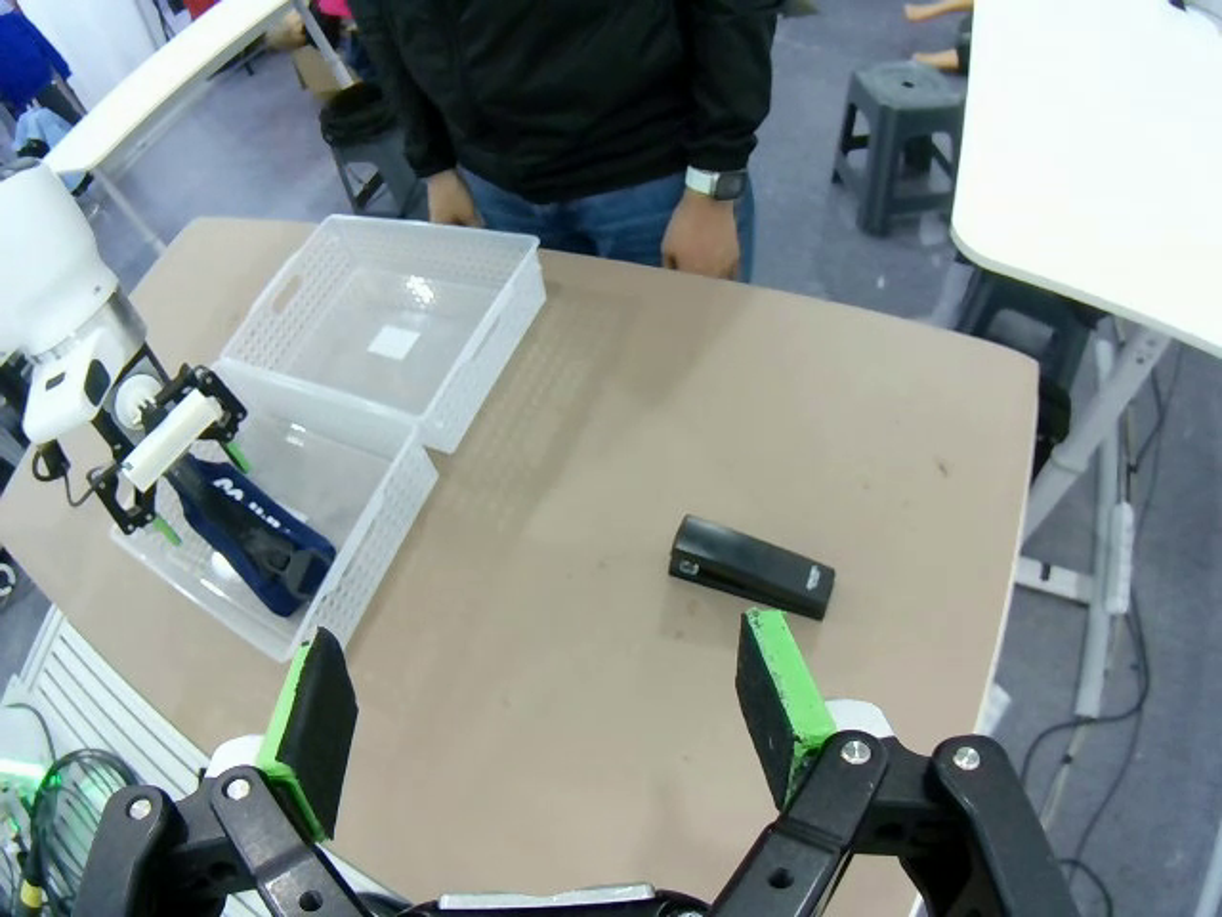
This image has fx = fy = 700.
Q: Suppose another picture is butted against this photo's right edge. Is the small white label at (392, 342) nearer that shared border than the opposite edge?
A: No
Q: An arrow in the image starts at the black stapler at (715, 554) and ends at the small white label at (392, 342). Ignoring vertical movement, which way does it point, left or right?
A: Left
